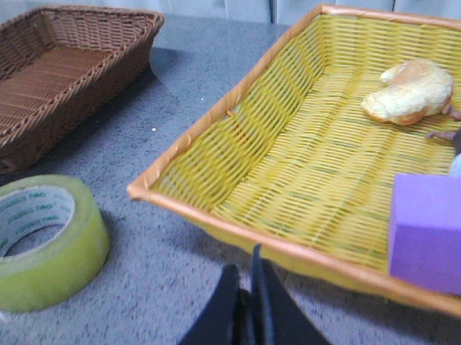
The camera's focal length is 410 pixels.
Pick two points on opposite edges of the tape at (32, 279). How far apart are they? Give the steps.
Physical size ~ 11.4 cm
Opposite edges: (43, 175), (43, 308)
Size in pixels = 308 - 175 = 133 px
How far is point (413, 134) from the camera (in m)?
0.439
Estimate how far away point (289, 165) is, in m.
0.414
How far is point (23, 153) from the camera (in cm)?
42.2
